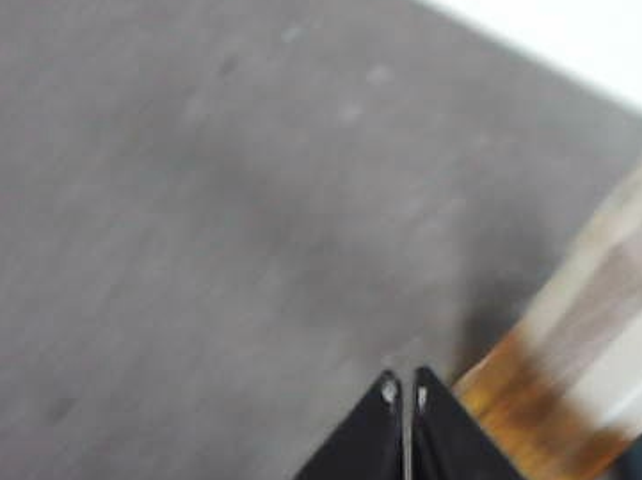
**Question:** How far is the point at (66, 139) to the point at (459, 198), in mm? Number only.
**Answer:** 223

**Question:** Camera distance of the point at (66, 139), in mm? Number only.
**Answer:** 358

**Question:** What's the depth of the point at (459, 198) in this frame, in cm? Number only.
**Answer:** 47.4

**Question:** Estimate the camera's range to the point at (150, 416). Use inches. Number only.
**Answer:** 10.8

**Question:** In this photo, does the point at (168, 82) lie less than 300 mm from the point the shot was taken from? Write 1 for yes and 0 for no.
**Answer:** 0

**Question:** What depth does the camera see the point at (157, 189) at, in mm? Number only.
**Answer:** 360

